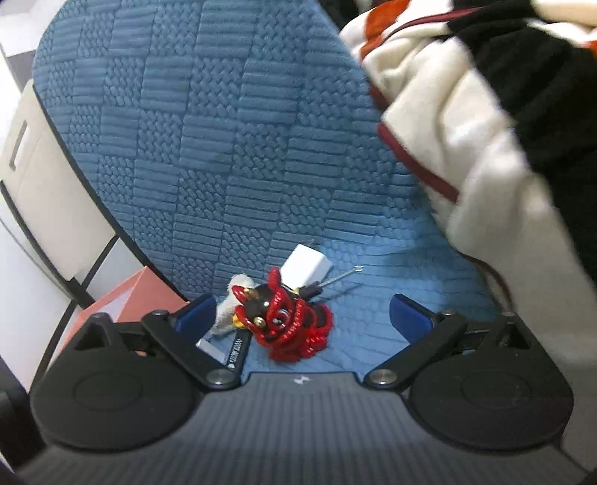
Operator: How far does the figurine near x=287, y=322 lie from the point of view of this shot, in centimeters?
Robot: 22.5
Operator: What is the direct line distance between the spot at pixel x=290, y=288 and the striped blanket near x=485, y=149, in centimeters?
Robot: 23.8
Operator: Checking: how far is the black stick near x=238, y=347 from the spot at pixel x=418, y=353, in centimeters?
Robot: 27.1
Operator: Could you figure out which of the striped blanket near x=485, y=149 and the black stick near x=238, y=347 is farther away?
Robot: black stick
Operator: What distance separates the white block near x=306, y=267 from the camera, in centimeters?
Robot: 30.5
Operator: The spot at pixel x=122, y=101 vs the spot at pixel x=418, y=353: is the first one farther from the camera? (yes/no)
Robot: yes
